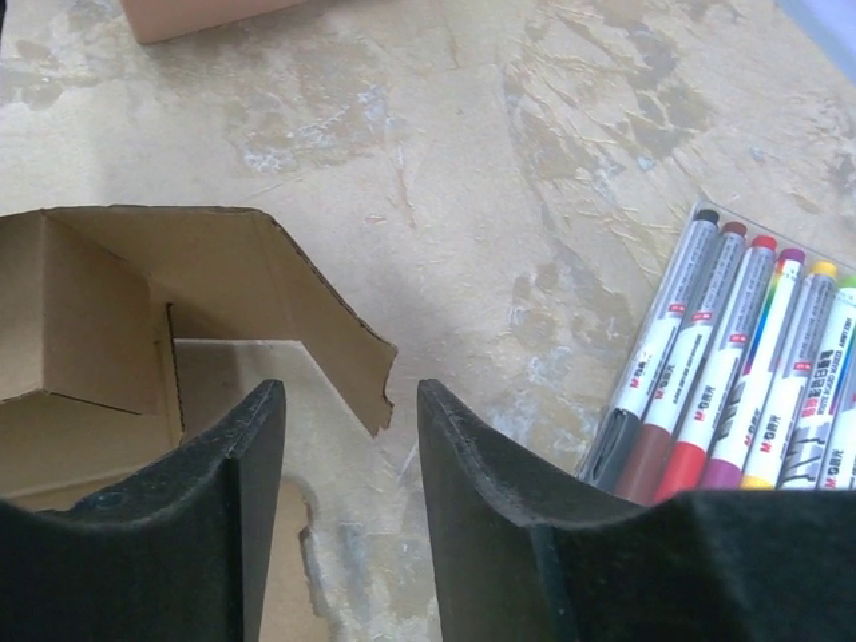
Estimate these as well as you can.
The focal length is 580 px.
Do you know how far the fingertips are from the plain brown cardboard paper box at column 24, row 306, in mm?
around 78 mm
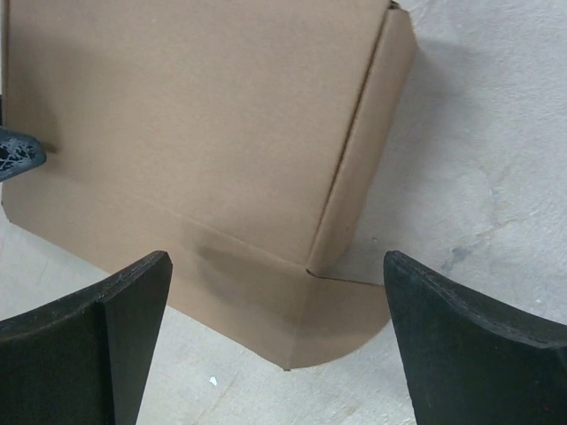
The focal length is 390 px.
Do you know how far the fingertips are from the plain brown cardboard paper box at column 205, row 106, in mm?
around 64 mm
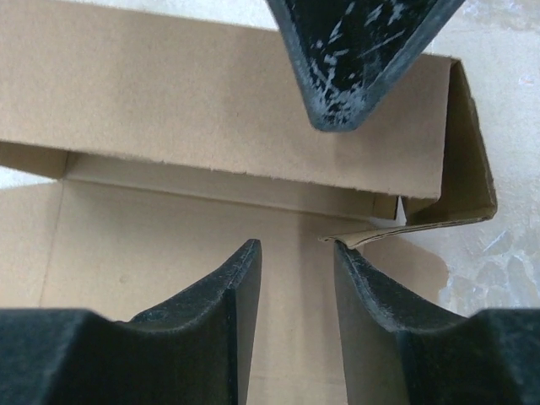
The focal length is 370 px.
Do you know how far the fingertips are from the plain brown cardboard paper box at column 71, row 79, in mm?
around 96 mm
